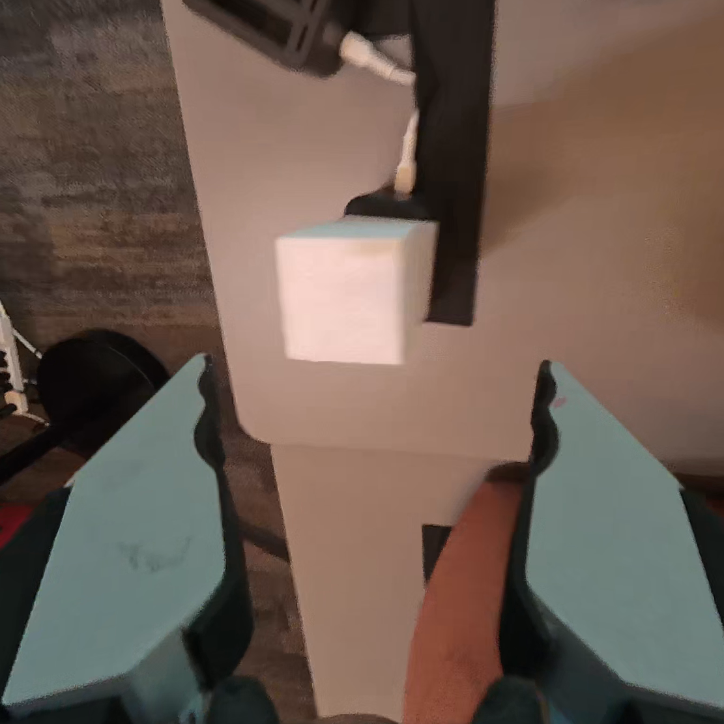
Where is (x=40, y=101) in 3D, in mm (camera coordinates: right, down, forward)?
(-698, -555, 1231)

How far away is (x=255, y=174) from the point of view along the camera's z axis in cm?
36.0

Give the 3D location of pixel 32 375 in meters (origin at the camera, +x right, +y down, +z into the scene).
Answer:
(-0.920, 0.053, 1.515)

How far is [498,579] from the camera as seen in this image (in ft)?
1.039

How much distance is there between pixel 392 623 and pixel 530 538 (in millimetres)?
524

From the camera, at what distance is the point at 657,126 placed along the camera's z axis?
0.958 ft

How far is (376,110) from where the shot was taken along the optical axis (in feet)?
1.072

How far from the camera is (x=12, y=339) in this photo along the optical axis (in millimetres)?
1400

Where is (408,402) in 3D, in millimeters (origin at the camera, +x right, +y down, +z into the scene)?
(36, 33, 391)

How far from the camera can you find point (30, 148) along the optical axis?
4.196 ft

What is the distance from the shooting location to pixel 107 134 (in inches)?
48.03

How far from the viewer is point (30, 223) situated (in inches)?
53.20

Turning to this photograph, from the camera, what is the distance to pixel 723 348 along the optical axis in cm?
32.1

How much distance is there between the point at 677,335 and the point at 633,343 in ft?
0.083
